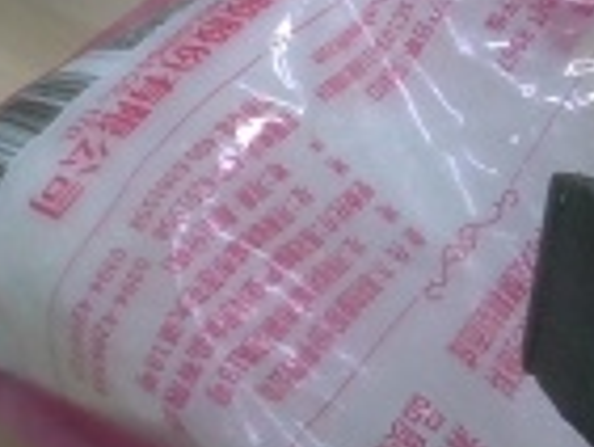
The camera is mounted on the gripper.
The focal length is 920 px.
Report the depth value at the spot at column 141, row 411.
129 millimeters
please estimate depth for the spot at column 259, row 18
163 millimeters
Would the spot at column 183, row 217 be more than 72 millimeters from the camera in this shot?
yes
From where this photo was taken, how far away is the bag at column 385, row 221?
143 millimeters
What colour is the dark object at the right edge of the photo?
Black
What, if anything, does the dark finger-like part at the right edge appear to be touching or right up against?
It appears to be up against the shiny plastic package.
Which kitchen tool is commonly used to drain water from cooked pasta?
A colander
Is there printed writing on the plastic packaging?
Yes, there is
